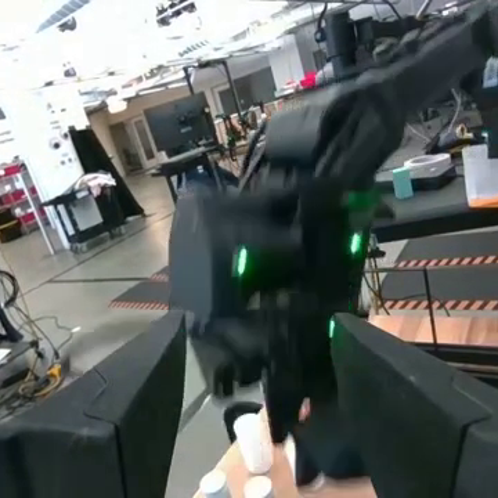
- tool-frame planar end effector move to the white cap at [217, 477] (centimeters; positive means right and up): [-1, -30]
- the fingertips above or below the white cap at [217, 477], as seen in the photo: above
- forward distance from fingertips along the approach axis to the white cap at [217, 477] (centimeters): 24
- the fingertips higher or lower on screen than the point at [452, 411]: higher
